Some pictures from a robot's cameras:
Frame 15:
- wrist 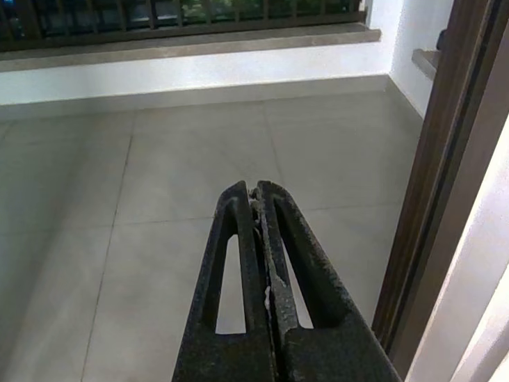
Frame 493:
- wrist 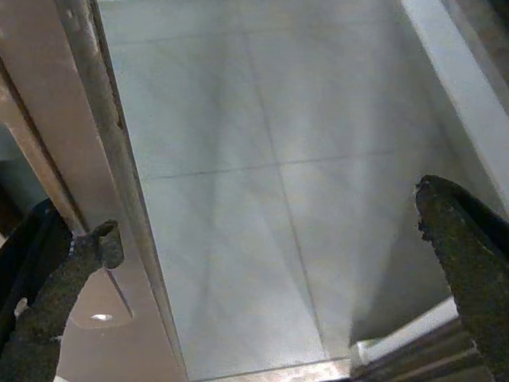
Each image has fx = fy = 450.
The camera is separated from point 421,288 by 1.3 m.
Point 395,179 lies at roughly 1.4 m from the camera.
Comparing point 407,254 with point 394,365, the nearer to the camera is point 394,365.
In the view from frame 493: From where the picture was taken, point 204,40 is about 1.6 m away.
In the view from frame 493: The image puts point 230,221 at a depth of 1.3 m.
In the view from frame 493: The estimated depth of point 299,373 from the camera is 1.1 m.
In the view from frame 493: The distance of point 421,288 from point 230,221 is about 0.6 m.
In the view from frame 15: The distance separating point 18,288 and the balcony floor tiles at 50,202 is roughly 0.4 m.
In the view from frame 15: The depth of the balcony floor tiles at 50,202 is 1.6 m.
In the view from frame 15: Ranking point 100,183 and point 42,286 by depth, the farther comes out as point 100,183.
